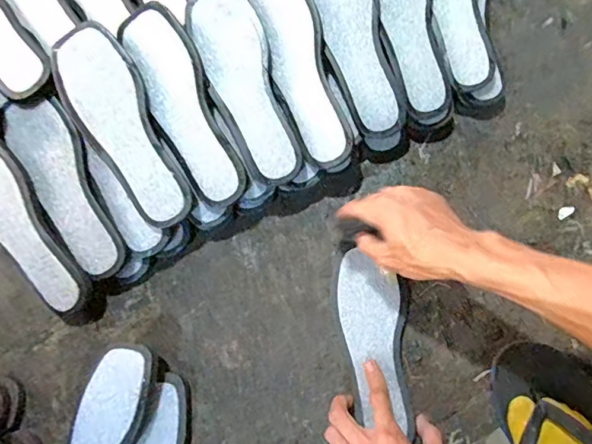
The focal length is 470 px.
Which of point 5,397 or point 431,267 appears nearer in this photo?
point 431,267

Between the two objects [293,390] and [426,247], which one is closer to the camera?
[426,247]

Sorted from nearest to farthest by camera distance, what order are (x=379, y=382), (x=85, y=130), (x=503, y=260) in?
(x=503, y=260), (x=379, y=382), (x=85, y=130)

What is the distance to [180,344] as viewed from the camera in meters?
0.57

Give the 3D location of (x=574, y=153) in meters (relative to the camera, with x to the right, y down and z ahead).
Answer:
(0.370, -0.090, 0.595)

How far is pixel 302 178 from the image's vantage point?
57.5cm

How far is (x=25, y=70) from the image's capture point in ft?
1.88

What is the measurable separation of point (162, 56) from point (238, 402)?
40.6cm

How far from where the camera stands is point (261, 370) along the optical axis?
55.6 centimetres

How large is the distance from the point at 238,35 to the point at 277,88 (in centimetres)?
7.6

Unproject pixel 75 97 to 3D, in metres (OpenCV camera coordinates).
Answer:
(-0.246, -0.140, 0.556)

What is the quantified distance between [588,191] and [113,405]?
0.63 m

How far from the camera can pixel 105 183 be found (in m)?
0.57

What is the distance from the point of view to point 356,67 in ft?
1.84

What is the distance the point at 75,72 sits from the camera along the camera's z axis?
55.5cm

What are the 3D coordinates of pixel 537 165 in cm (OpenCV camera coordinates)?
(31.7, -7.4, 59.2)

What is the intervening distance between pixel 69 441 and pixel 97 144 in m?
0.33

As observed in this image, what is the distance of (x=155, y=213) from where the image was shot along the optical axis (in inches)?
21.73

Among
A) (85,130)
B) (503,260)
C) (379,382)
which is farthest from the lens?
(85,130)

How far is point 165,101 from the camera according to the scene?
0.56 m

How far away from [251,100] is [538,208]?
0.38 meters

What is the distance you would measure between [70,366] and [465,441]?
461 mm

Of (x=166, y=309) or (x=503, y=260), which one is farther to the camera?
(x=166, y=309)
